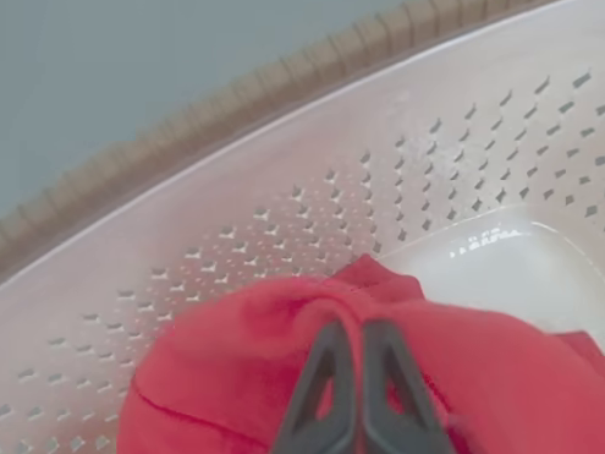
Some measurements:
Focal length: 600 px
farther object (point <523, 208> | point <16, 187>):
point <16, 187>
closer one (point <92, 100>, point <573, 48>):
point <573, 48>
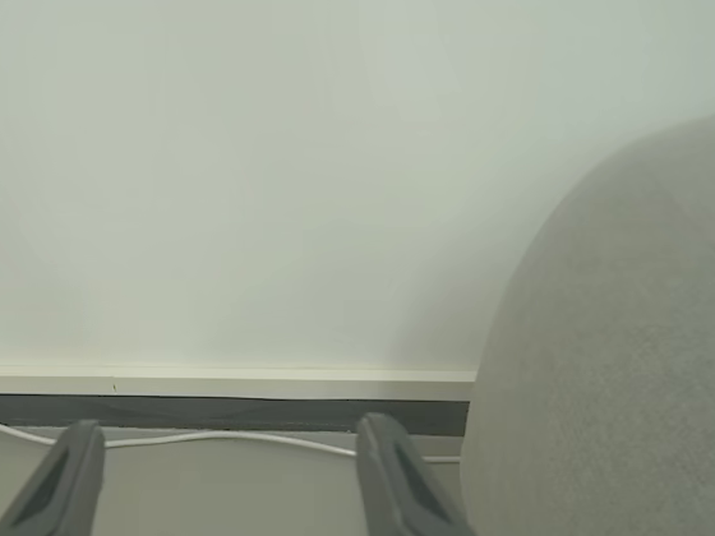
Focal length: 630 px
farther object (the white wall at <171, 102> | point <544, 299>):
the white wall at <171, 102>
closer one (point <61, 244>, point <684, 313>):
point <684, 313>
